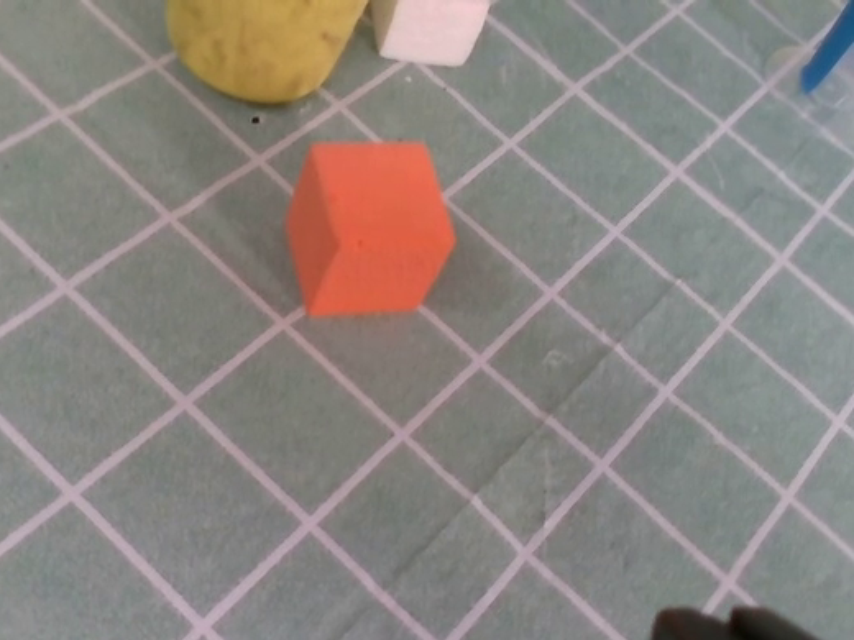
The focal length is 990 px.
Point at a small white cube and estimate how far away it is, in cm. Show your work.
Pixel: (417, 32)
Edge pixels: (376, 33), (478, 33)
Span in the image = 478 - 376 = 102 px
Real span ≈ 3.6 cm
Depth = focal length · real span / span in the image = 990 · 3.6 / 102 = 34.9 cm
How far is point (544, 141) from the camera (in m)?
0.358
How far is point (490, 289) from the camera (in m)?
0.320
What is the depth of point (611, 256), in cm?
34.0
